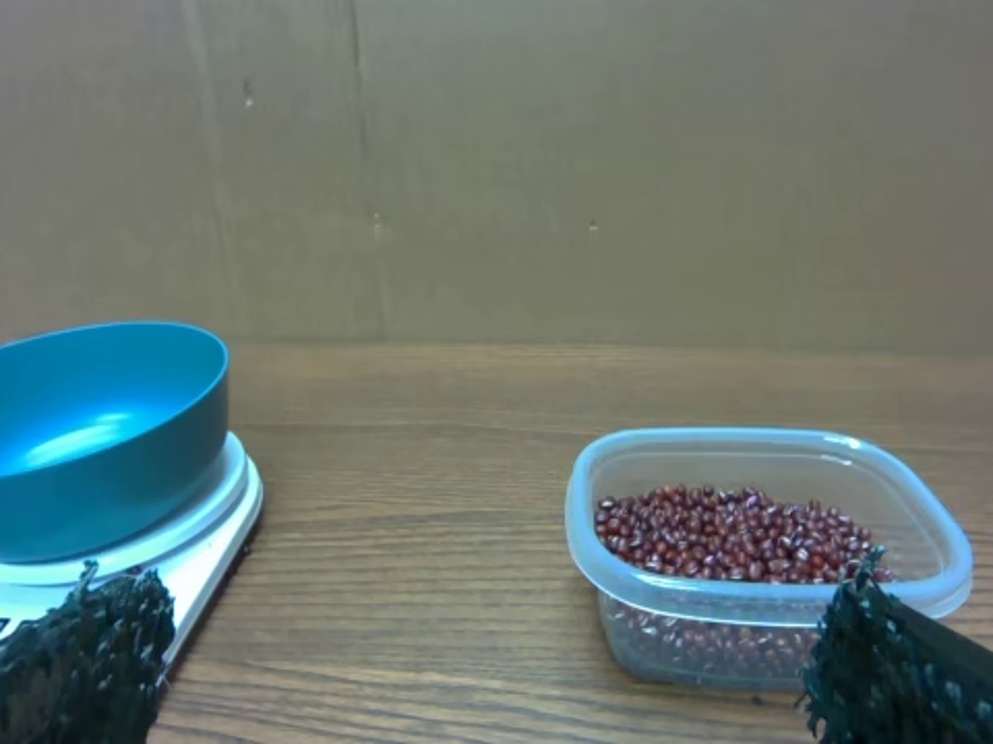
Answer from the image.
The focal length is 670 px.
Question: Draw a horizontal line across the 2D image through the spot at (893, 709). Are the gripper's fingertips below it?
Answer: No

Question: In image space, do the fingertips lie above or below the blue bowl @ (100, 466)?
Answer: Below

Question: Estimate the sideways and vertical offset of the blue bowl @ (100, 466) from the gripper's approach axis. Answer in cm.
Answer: Left: 17.7 centimeters, down: 8.9 centimeters

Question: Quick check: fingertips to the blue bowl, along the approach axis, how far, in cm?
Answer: About 17.6 centimeters

